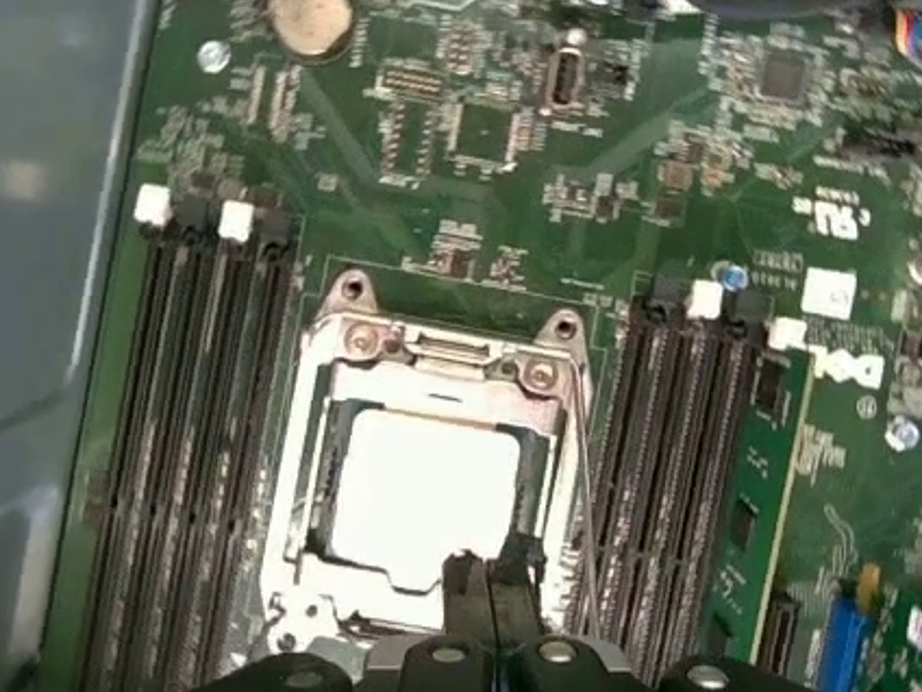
Can I get the width of the cpu near (x=422, y=495), in cm? approximately 4.4cm
Can you tell how far the green board near (x=483, y=140) is from the camera, in cm? approximately 22.6cm
What distance separates the socket near (x=440, y=353) from the camera, in cm? approximately 22.0cm
What distance is the cpu near (x=422, y=495) from the camera at, in cm? approximately 21.8cm
